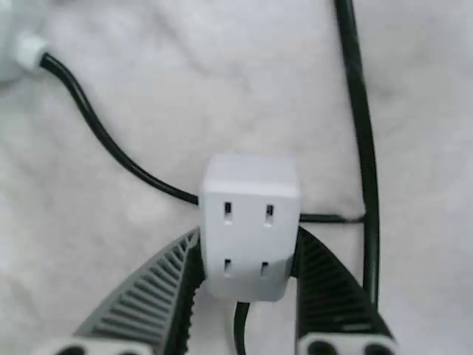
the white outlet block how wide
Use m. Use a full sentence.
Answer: The white outlet block measures 0.029 m across.
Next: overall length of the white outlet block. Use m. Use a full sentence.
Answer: Judging from the image, the white outlet block is about 0.048 m long.
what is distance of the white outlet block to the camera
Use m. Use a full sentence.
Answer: The distance between the lens and the white outlet block is 0.097 m.
